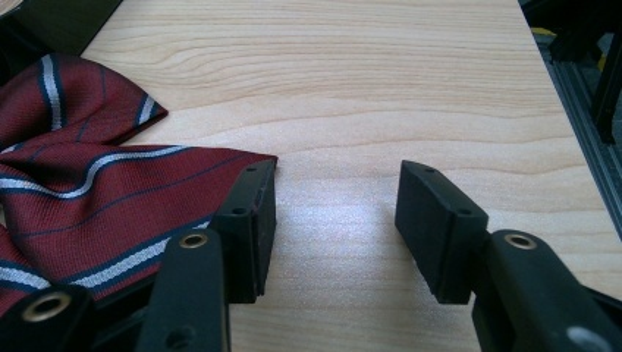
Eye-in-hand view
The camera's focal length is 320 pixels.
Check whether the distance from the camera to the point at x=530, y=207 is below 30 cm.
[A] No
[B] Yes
B
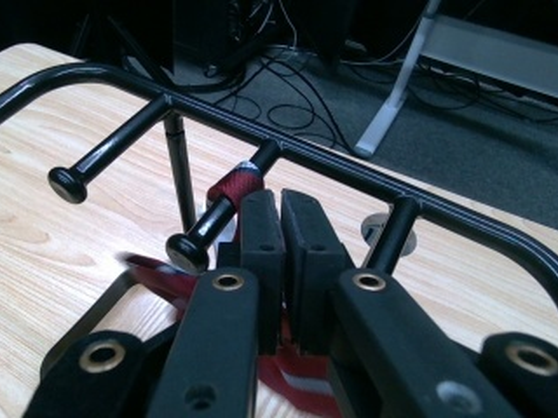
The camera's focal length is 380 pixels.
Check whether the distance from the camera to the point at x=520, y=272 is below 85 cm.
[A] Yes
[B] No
A
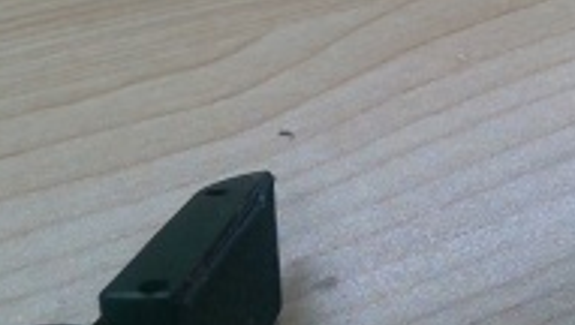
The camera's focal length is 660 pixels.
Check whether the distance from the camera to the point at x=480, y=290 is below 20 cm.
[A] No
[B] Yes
B
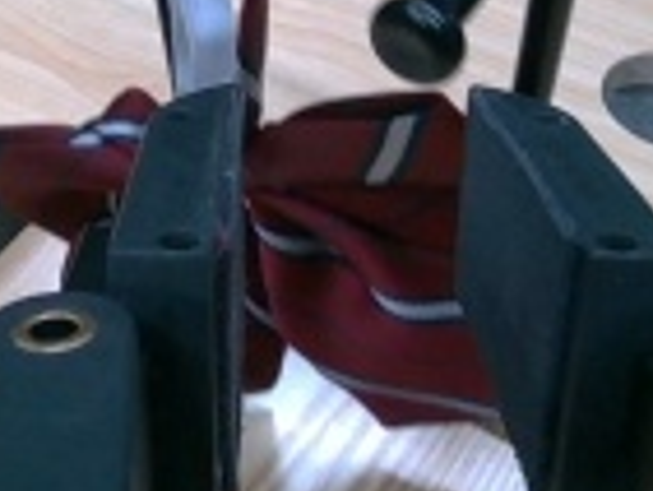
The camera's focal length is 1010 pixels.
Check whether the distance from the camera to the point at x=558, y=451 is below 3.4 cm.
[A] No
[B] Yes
A
